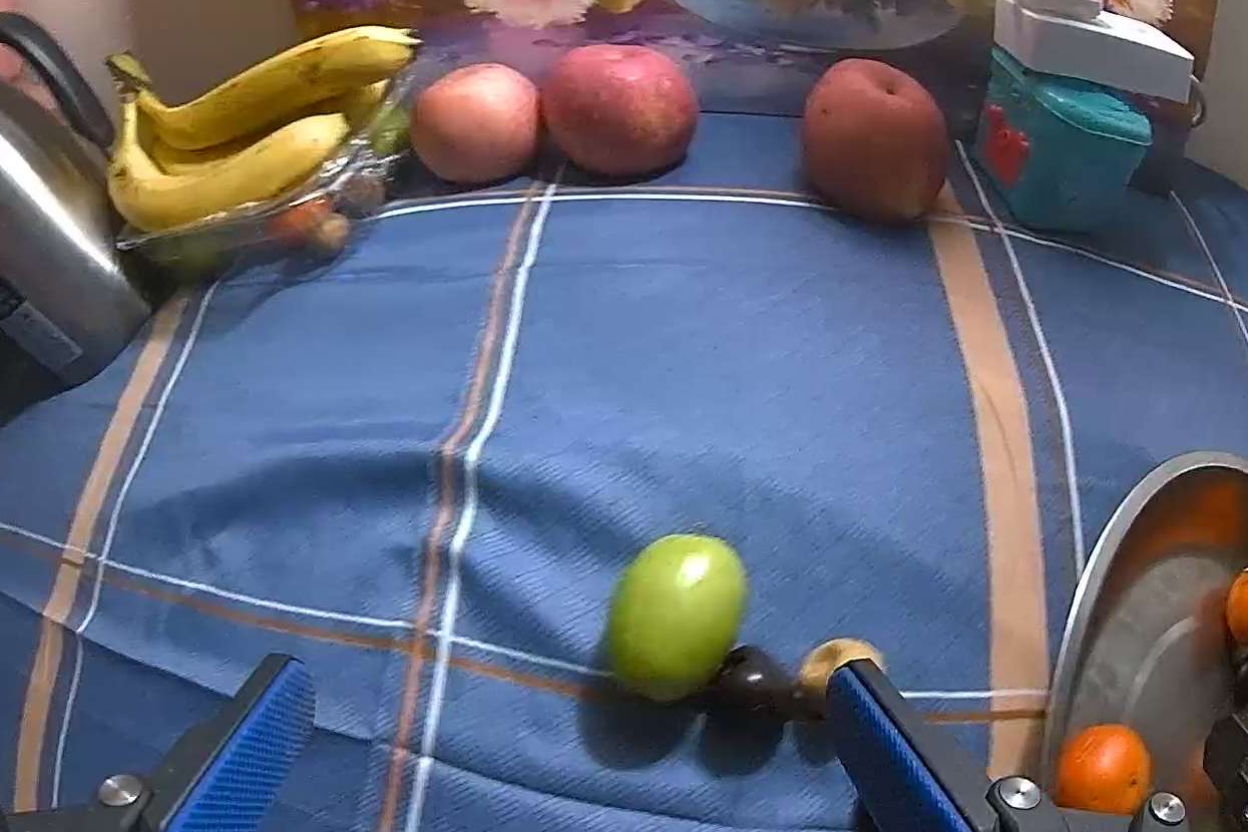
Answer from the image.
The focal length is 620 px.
[request] Do you know how wide the green fruit at <679, 597> is?
a) 1.9 cm
b) 3.8 cm
[reply] b
[request] How far from the camera would you say the green fruit at <679, 597> is?
a) 2.8 cm
b) 9.3 cm
c) 5.1 cm
d) 16.9 cm
[reply] d
